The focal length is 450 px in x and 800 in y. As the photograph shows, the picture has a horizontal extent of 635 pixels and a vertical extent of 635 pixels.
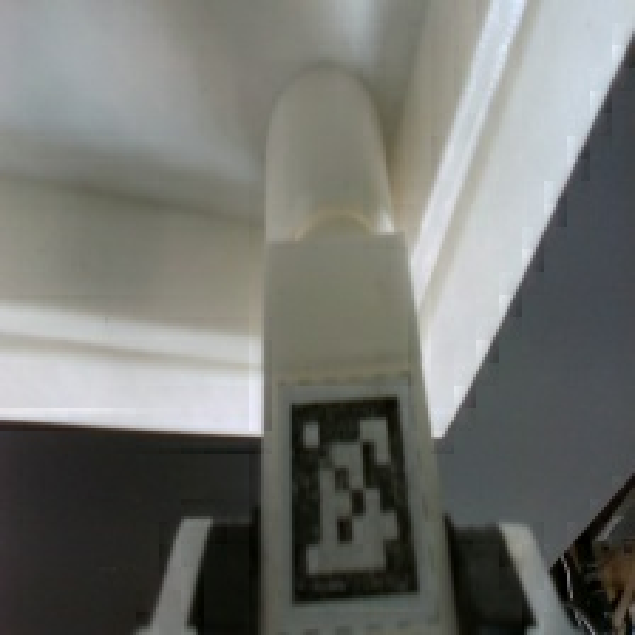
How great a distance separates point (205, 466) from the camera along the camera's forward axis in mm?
210

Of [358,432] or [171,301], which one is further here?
[171,301]

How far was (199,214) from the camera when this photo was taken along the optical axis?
5.32 inches

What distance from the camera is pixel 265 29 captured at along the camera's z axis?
11.0 centimetres

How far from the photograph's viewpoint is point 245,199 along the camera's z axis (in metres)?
0.134

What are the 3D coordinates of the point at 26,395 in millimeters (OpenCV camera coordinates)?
(-82, 13, 125)

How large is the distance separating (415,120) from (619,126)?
0.222ft

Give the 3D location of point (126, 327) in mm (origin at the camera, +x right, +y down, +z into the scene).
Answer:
(-53, 2, 121)

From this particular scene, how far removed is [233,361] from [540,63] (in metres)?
0.086

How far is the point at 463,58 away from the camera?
92 mm

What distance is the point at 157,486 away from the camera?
216mm

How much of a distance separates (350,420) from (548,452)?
19.1 cm

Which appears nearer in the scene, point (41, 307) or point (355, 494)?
point (355, 494)

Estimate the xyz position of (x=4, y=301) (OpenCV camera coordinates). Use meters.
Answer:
(-0.082, -0.002, 0.115)

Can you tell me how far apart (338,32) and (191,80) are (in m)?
0.038

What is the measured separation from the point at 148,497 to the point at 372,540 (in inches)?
7.10

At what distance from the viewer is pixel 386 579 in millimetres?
67

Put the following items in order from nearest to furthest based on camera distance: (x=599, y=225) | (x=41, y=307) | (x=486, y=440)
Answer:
(x=41, y=307), (x=599, y=225), (x=486, y=440)

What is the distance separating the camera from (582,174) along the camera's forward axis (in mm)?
143

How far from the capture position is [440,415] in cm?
14.4

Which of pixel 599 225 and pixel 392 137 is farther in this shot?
pixel 599 225

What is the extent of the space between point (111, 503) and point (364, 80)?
0.577 feet

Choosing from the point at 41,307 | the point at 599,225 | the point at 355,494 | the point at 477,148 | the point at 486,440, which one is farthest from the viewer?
the point at 486,440
